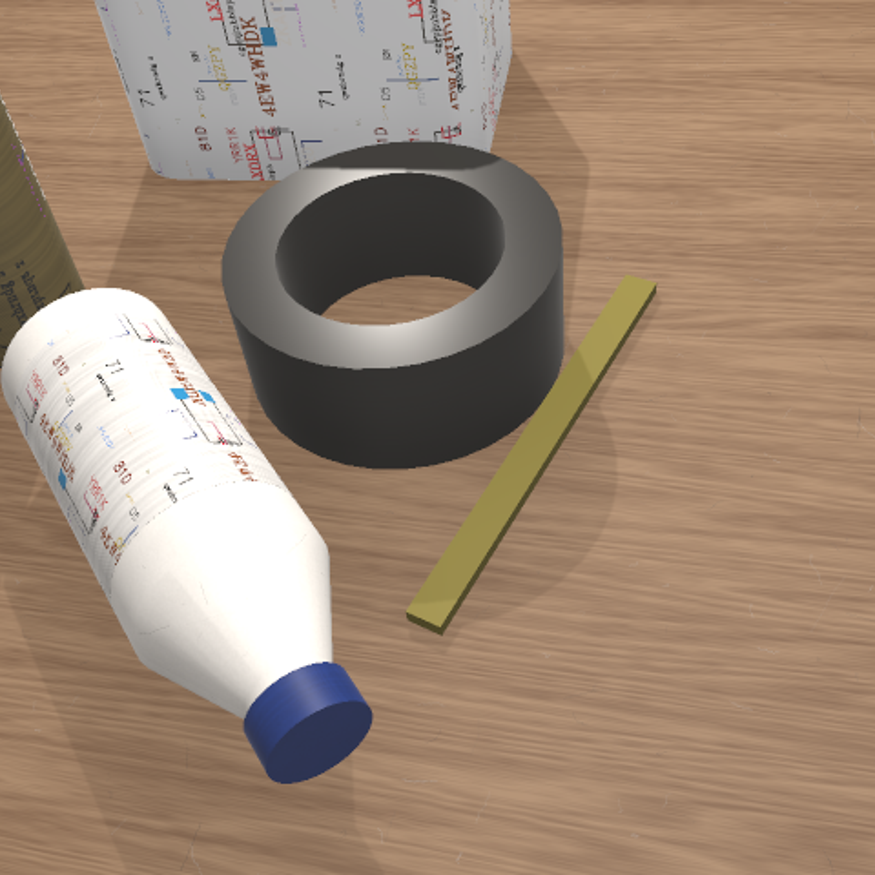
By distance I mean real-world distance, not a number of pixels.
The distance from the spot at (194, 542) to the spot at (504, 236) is 0.155 m.
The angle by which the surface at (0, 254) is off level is 90 deg.
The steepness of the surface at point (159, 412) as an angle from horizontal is 14 deg.
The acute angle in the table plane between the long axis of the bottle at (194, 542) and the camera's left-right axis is 58 deg.
